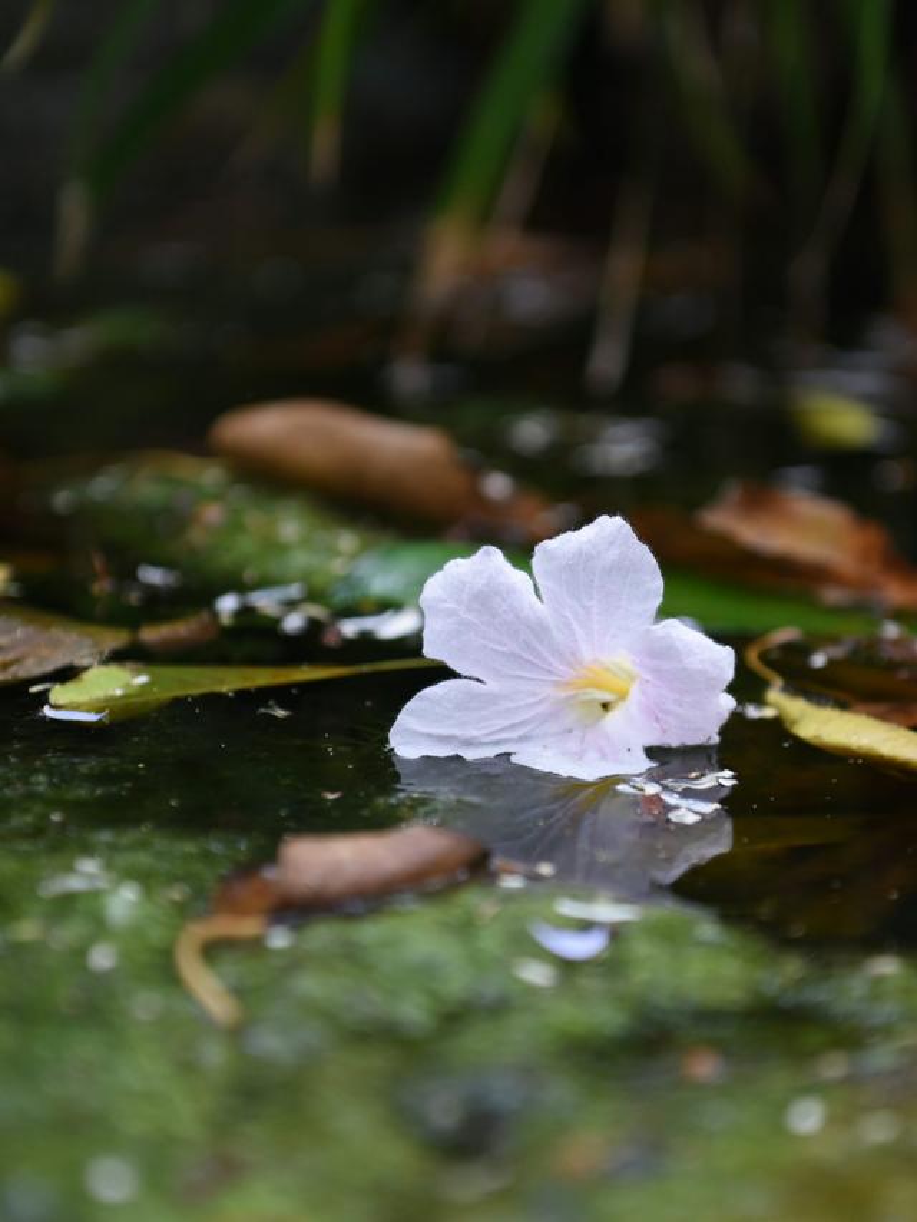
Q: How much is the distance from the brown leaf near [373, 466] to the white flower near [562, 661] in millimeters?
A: 171
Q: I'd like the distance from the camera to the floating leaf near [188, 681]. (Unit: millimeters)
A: 412
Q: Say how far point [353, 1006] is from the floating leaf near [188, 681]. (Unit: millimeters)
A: 102
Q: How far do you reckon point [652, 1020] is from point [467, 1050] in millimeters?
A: 25
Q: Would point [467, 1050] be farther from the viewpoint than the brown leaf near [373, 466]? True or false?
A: False
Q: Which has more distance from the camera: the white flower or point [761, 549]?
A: point [761, 549]
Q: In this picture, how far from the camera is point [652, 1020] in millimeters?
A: 325
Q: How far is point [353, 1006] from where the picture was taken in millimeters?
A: 322
